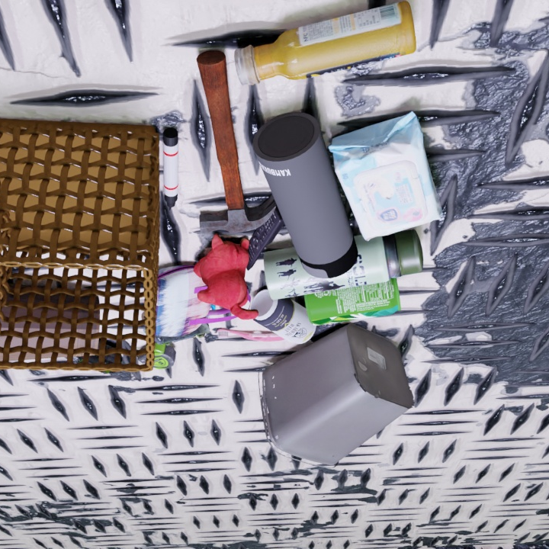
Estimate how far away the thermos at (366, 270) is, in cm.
105.2
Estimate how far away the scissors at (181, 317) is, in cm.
120.0
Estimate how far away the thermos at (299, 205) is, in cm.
91.4
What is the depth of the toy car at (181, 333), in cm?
124.5
